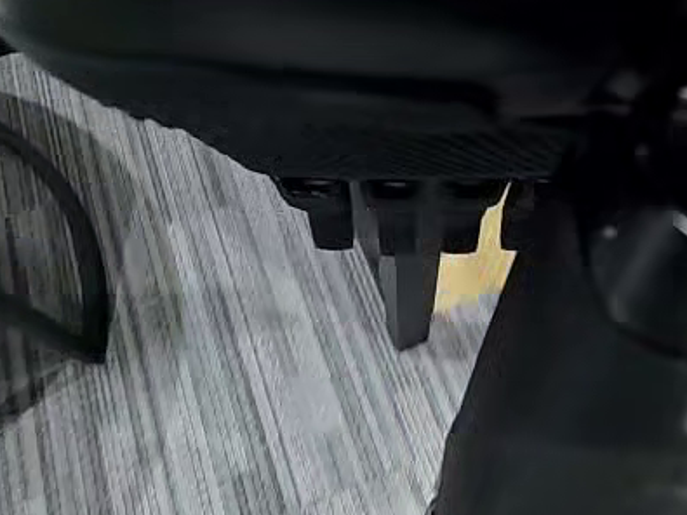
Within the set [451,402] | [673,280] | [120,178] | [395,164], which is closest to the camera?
[673,280]

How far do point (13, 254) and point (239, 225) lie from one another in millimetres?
293

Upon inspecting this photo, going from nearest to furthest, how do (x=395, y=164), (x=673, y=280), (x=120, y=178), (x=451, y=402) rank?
(x=673, y=280)
(x=395, y=164)
(x=451, y=402)
(x=120, y=178)

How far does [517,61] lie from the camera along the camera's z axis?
48mm

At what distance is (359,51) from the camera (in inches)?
1.99

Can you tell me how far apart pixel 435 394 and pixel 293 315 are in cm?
20.1

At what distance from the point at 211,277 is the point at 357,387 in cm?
23.8

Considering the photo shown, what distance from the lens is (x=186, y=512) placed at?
1.897 ft

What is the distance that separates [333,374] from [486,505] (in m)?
0.572

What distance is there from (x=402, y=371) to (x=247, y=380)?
0.183 metres

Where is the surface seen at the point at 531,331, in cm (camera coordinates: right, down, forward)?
(2.0, 0.8, 5.3)

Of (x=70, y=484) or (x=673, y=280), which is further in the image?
(x=70, y=484)

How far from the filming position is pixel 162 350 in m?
0.668

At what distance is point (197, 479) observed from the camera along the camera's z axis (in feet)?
1.942

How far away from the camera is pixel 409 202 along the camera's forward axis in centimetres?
11.6

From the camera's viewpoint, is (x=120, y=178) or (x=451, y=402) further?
(x=120, y=178)

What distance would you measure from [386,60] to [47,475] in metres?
0.708

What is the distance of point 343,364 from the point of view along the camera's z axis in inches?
24.66

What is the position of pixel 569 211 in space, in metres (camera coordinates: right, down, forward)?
(0.022, -0.005, 0.050)

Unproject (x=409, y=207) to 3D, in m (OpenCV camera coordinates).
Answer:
(0.015, -0.011, 0.119)

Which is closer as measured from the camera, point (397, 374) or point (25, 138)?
point (397, 374)

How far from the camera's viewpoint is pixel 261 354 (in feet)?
2.124

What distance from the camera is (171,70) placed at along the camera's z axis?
5.6 cm
